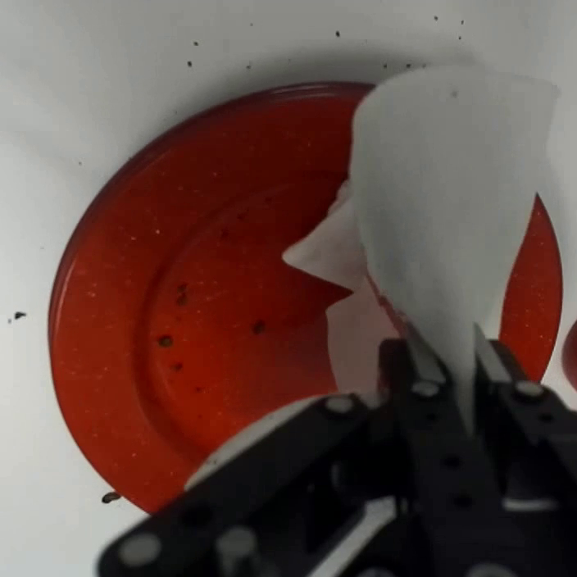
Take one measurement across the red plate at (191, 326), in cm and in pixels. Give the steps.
Physical size ~ 12.8 cm
Opposite edges: (57, 276), (327, 305)
Size in the image = sqrt((327 - 57)**2 + (305 - 276)**2) = 272 px
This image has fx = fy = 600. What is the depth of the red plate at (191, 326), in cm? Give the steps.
Distance from the camera = focal length * physical size / size in the image = 600 * 12.8 / 272 = 28.2 cm
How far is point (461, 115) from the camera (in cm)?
15.3
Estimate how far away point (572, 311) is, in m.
0.38
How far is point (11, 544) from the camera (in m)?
0.35
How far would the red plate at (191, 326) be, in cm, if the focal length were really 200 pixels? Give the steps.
Distance from the camera = focal length * physical size / size in the image = 200 * 12.8 / 272 = 9.4 cm
